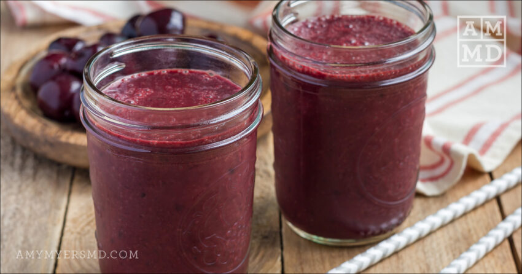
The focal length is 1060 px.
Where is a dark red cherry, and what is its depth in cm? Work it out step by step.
Pixel: (162, 23)
Edges: (137, 25), (184, 19)
Span in pixels = √((184 - 137)² + (25 - 19)²) = 47 px
Actual span ≈ 2.5 cm
Depth = focal length · actual span / span in pixels = 1060 · 2.5 / 47 = 56.4 cm
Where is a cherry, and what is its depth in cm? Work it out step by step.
Pixel: (58, 96)
Edges: (49, 117), (69, 74)
Span in pixels = √((69 - 49)² + (117 - 74)²) = 47 px
Actual span ≈ 2.4 cm
Depth = focal length · actual span / span in pixels = 1060 · 2.4 / 47 = 54.1 cm
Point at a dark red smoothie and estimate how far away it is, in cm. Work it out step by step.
Pixel: (346, 129)
Edges: (344, 15), (346, 238)
Span in pixels = √((346 - 344)² + (238 - 15)²) = 223 px
Actual span ≈ 9.5 cm
Depth = focal length · actual span / span in pixels = 1060 · 9.5 / 223 = 45.2 cm
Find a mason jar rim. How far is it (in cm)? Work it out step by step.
Pixel: (180, 38)
Edges: (83, 70), (258, 72)
Span in pixels = √((258 - 83)² + (72 - 70)²) = 175 px
Actual span ≈ 6.6 cm
Depth = focal length · actual span / span in pixels = 1060 · 6.6 / 175 = 40.0 cm
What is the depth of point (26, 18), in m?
0.65
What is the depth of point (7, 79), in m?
0.56
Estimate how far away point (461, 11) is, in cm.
65.5
